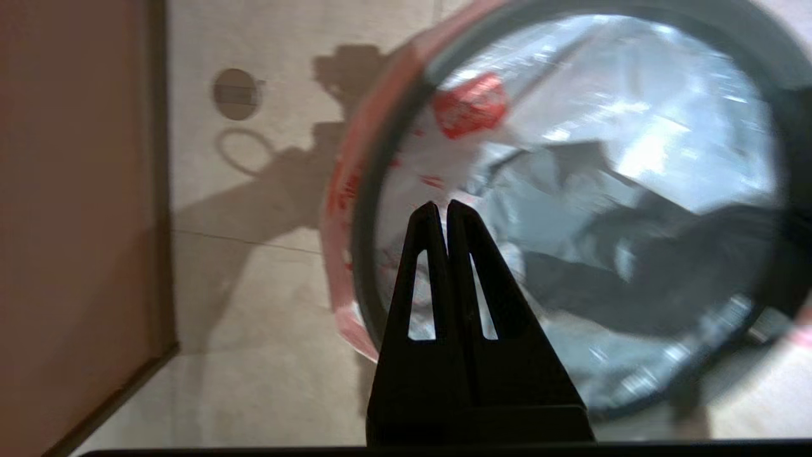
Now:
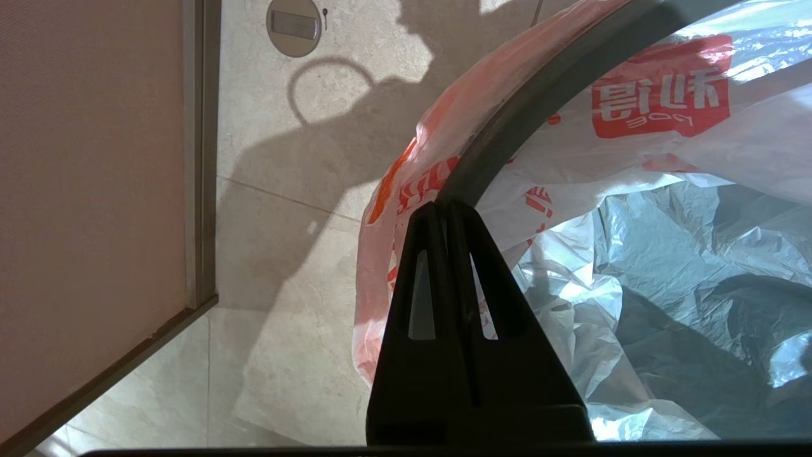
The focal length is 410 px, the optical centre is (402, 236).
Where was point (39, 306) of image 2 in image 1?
[24, 356]
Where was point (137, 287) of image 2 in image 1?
[107, 338]
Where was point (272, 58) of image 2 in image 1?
[219, 122]
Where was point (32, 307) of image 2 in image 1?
[18, 358]
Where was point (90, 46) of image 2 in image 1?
[69, 124]
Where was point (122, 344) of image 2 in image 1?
[94, 396]
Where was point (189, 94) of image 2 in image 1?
[147, 159]
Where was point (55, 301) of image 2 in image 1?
[37, 351]
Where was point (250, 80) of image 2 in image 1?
[201, 143]
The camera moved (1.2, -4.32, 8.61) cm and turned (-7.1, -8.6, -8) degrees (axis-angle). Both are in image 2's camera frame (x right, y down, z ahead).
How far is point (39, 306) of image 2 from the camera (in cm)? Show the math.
Same point in image 1: (24, 356)
Lens distortion: small
With the camera's turn undone = (24, 356) rotated by (7.1, 8.6, 8) degrees = (123, 250)
Disparity in x = 123 − 39 = 84 px
Pixels from centre = 123 − 402 = -279 px
Depth = (focal length × move right − pixels from centre × move ahead) ÷ disparity = (410 × 1.2 − (-279) × 8.61) ÷ 84 = (492 − (-2402.19)) ÷ 84 = 2894.19 ÷ 84 = 34.5 cm
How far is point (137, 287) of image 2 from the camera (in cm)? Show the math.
Same point in image 1: (107, 338)
Lens distortion: small
With the camera's turn undone = (107, 338) rotated by (7.1, 8.6, 8) degrees = (189, 246)
Disparity in x = 189 − 137 = 52 px
Pixels from centre = 189 − 402 = -213 px
Depth = (focal length × move right − pixels from centre × move ahead) ÷ disparity = (410 × 1.2 − (-213) × 8.61) ÷ 52 = (492 − (-1833.93)) ÷ 52 = 2325.93 ÷ 52 = 44.7 cm
